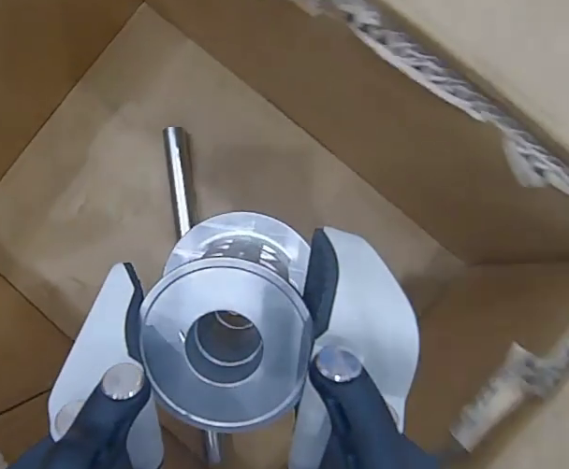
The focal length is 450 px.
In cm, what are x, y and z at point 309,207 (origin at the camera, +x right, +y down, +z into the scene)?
(1.5, -1.5, 30.7)

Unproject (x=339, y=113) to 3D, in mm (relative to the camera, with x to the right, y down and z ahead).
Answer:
(27, -59, 232)

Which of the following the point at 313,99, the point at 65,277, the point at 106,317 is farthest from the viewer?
the point at 65,277

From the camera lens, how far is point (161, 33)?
313 millimetres

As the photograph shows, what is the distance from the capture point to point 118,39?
1.028ft

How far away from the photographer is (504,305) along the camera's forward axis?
0.678 ft

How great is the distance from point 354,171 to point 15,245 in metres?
0.242

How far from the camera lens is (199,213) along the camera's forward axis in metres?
0.307

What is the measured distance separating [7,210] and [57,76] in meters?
0.102

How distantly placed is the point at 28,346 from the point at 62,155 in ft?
0.435

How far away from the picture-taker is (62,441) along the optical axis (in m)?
0.076

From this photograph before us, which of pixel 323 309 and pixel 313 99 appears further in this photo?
pixel 313 99

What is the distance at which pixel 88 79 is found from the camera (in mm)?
311

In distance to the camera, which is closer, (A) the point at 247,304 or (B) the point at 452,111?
(A) the point at 247,304

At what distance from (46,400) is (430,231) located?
249 millimetres

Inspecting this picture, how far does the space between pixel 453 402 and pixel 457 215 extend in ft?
0.319

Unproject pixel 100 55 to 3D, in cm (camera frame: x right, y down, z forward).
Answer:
(-13.2, -12.6, 31.2)

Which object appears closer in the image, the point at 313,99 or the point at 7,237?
the point at 313,99

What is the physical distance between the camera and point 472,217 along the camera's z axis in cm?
22.6

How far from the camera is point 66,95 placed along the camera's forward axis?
0.311 meters

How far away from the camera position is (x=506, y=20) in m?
0.152

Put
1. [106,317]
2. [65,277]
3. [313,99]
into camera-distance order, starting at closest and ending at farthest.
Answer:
[106,317], [313,99], [65,277]

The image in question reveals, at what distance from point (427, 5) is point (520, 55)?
0.114 ft
